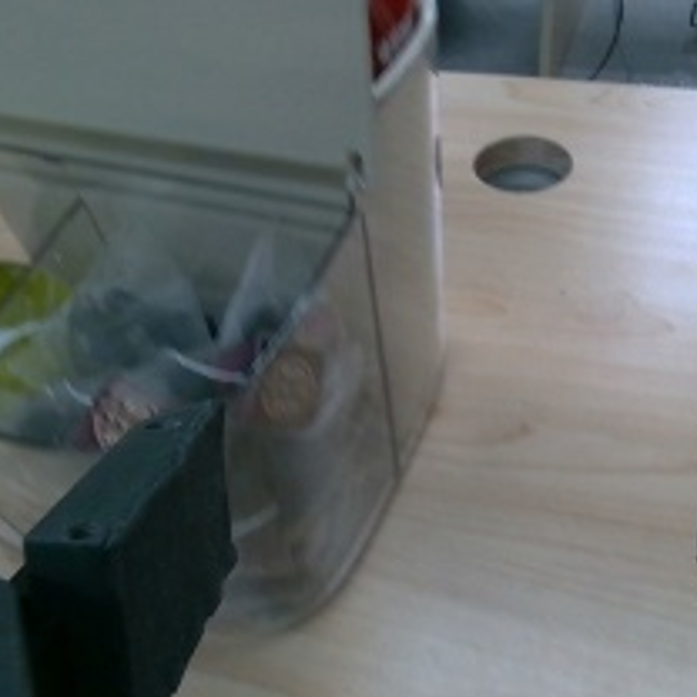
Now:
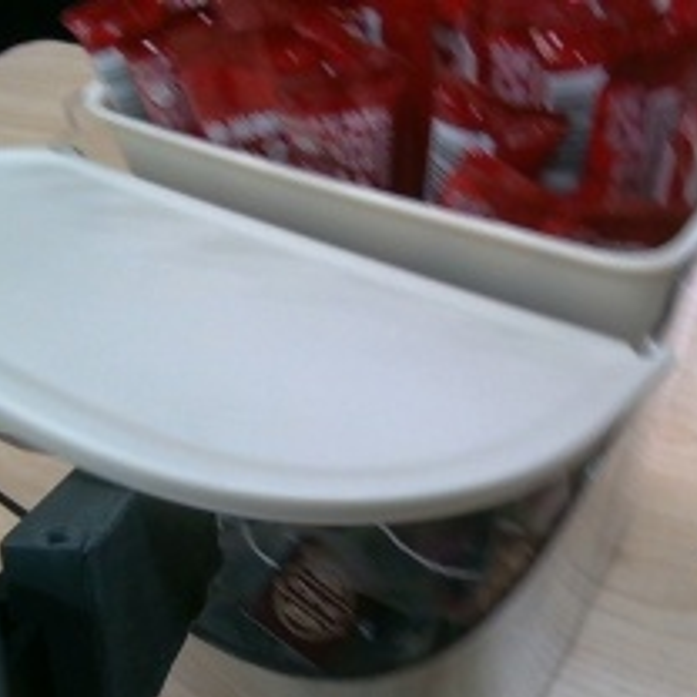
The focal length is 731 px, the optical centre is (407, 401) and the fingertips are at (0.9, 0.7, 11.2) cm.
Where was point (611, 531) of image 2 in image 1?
[418, 387]
